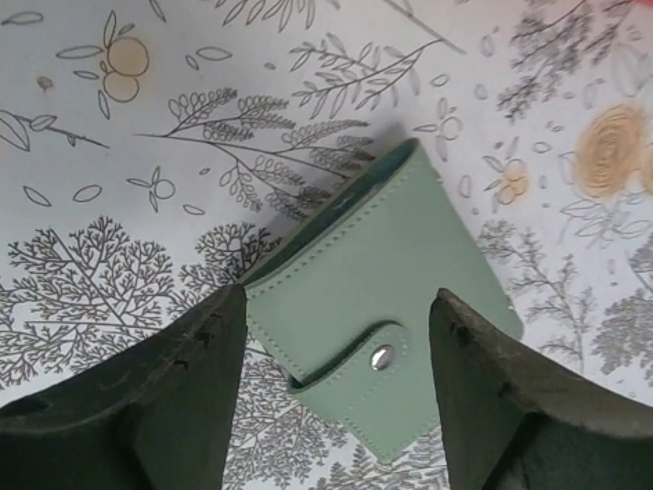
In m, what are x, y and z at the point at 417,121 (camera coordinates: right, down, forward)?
(0.030, -0.041, 0.194)

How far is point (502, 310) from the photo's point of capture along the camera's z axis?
9.05 inches

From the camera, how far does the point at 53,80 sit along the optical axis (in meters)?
0.144

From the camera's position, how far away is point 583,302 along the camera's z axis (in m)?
0.274

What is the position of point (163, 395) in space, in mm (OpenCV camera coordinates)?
(-22, 20, 81)

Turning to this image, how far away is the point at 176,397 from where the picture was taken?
8.6 centimetres

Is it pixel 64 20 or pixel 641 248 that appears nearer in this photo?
pixel 64 20

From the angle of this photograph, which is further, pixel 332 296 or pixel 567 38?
pixel 567 38

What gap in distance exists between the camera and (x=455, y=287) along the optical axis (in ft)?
0.692

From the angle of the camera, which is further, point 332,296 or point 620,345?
point 620,345

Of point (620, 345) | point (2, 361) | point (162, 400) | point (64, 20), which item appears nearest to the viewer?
point (162, 400)

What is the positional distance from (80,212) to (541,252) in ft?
0.586

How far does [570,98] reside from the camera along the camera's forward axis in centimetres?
21.9

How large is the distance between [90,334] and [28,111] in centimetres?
6.6

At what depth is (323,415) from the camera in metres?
0.202

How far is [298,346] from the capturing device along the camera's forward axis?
0.186 m

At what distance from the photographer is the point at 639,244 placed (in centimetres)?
27.5

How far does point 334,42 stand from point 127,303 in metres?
0.097

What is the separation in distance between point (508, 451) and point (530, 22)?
166 millimetres

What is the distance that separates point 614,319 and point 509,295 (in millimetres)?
79

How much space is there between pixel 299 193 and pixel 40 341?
0.085 m

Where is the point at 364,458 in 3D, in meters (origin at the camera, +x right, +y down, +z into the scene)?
(0.016, 0.089, 0.251)

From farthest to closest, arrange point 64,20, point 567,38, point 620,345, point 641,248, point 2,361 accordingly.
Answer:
point 620,345, point 641,248, point 567,38, point 2,361, point 64,20
